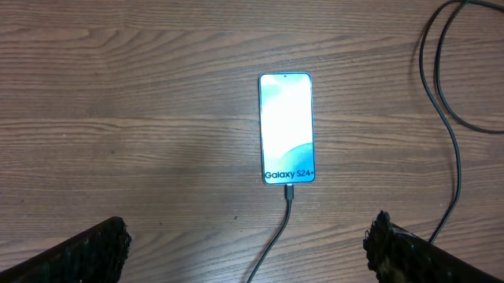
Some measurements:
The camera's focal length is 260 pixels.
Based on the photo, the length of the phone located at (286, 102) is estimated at 15.6 cm.
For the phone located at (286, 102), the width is 7.4 cm.
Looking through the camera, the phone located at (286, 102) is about 36.3 cm away.
